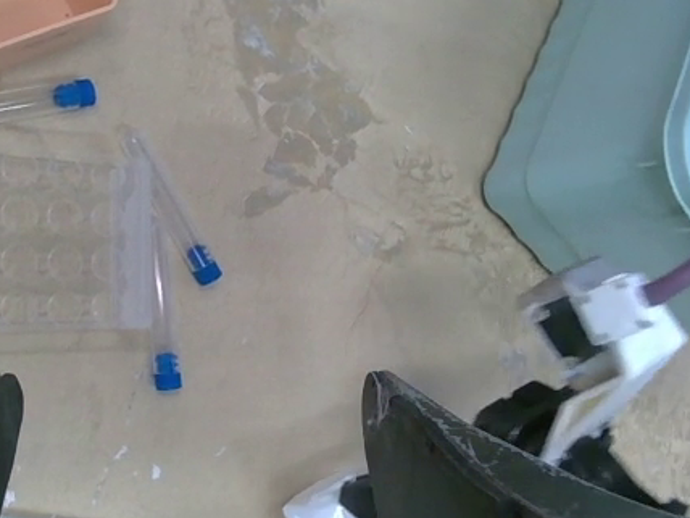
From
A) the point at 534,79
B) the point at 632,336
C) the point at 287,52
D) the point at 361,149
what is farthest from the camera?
the point at 534,79

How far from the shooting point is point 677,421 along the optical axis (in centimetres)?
65.6

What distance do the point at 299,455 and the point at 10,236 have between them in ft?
0.641

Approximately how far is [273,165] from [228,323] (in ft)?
0.301

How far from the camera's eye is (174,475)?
0.332 metres

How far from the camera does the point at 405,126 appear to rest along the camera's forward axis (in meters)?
0.456

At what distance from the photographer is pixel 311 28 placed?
0.409m

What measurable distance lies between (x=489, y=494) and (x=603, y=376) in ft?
0.606

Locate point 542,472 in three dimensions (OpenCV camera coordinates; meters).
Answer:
(0.025, 0.028, 0.096)

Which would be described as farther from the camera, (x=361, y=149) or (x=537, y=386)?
(x=361, y=149)

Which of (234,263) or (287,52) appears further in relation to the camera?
(287,52)

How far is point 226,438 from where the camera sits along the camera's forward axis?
0.353m

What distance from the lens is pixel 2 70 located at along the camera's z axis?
28.8 centimetres

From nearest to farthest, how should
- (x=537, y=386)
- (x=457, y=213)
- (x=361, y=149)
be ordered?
(x=537, y=386) → (x=361, y=149) → (x=457, y=213)

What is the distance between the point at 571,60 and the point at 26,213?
37.9 centimetres

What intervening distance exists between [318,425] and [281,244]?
10.4 centimetres

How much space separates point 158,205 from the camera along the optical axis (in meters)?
0.334

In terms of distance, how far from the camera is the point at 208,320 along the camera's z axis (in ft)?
1.150

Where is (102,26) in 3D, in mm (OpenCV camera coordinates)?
(-118, -113, 322)

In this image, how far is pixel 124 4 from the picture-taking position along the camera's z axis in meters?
0.331

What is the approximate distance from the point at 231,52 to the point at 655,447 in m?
0.489

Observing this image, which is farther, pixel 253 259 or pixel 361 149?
pixel 361 149

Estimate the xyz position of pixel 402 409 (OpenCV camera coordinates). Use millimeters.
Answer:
(9, 26, 121)
